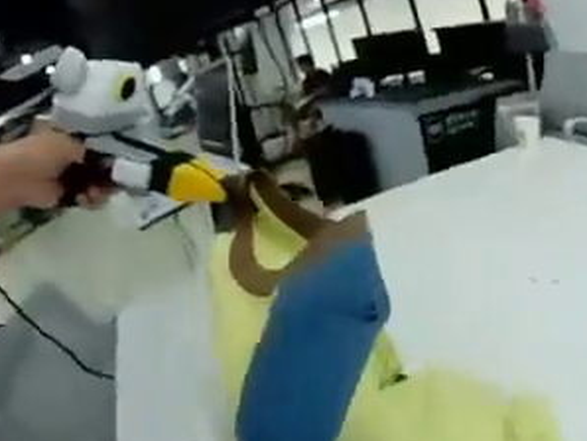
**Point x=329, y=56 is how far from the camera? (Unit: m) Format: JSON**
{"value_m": 5.808}

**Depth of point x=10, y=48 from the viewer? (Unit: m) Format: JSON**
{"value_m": 3.540}

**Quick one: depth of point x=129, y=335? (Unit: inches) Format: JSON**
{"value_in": 25.4}

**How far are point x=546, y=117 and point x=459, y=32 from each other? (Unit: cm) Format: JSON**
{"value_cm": 160.5}

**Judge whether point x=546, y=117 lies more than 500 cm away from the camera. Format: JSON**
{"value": false}

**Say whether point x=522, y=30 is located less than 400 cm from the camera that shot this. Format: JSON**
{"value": true}

